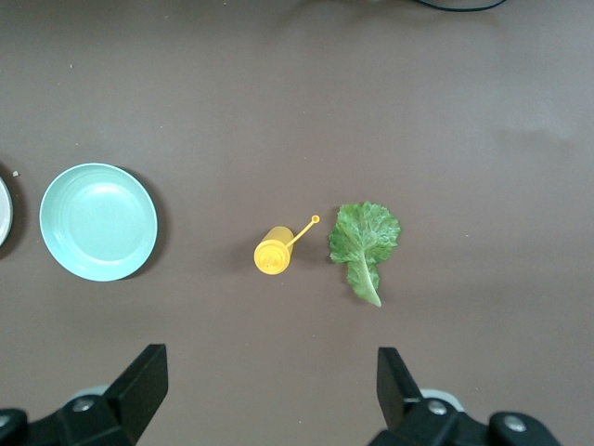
> Quick one: depth of pixel (383, 145)? Measure in mm.
592
> Quick one: depth of pixel (572, 156)? Measure in mm.
586
> Quick one: depth of pixel (571, 41)? Measure in mm.
565
> Quick one: depth of pixel (239, 93)? Measure in mm.
586
> Quick one: depth of pixel (440, 153)? Measure in mm.
591
> Quick one: depth of pixel (384, 245)? Measure in mm.
595
> In this photo, does pixel (369, 402) lie less than 1000 millimeters from the point the shot was taken from?
yes
